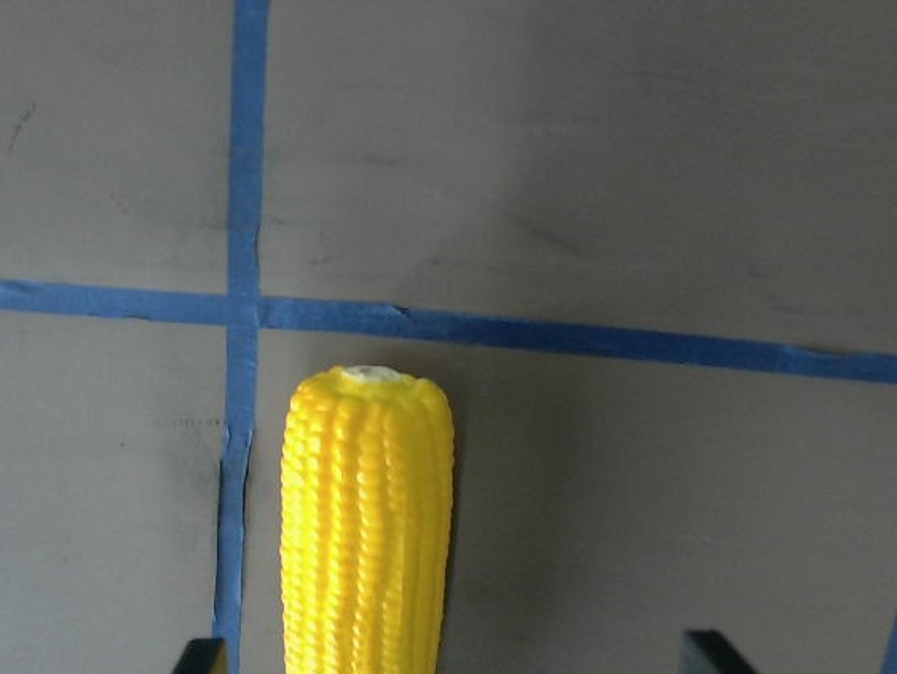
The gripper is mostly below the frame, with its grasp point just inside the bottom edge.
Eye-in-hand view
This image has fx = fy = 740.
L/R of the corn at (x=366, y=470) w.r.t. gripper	left
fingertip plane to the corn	4.7 centimeters
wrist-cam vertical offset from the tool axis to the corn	up: 2.9 centimeters
